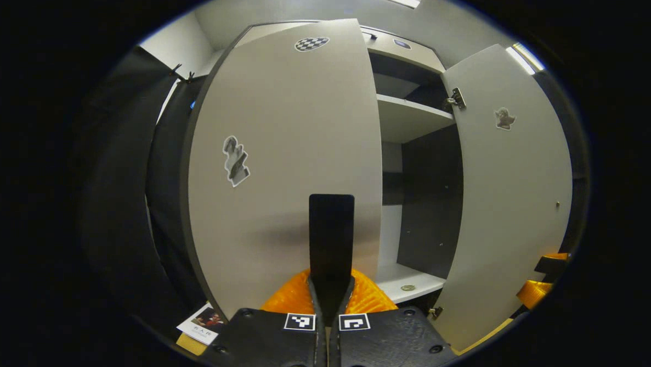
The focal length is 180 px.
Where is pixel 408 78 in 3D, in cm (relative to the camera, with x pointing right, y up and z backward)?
(20.3, 30.5, -33.3)

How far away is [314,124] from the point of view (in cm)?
20.5

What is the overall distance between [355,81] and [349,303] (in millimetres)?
291

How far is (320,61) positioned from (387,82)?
0.248m

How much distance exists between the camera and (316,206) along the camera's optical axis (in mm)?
124

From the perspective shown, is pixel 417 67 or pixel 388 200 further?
pixel 388 200

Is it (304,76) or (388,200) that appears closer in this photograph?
(304,76)

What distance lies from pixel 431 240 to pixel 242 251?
1.354 ft

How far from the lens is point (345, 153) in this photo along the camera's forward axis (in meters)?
0.208

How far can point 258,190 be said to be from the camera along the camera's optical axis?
0.630 feet

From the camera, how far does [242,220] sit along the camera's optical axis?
0.187 meters

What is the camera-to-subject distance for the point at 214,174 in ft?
0.604

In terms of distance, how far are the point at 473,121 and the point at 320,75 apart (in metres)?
0.282

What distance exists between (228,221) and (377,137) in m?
0.222

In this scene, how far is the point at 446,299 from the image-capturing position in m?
0.234

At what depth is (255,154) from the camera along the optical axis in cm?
19.3

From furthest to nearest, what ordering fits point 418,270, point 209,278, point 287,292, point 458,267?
point 418,270, point 458,267, point 209,278, point 287,292

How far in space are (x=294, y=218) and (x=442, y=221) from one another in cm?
33.5

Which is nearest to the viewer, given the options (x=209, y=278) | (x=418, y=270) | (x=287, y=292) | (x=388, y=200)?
(x=287, y=292)

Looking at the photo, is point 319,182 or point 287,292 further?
point 319,182

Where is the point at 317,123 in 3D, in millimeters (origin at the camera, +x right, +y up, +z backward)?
(-10, 84, -206)

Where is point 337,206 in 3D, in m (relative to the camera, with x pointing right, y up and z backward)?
(0.008, -0.018, -0.124)

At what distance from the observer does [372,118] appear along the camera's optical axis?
0.216 metres
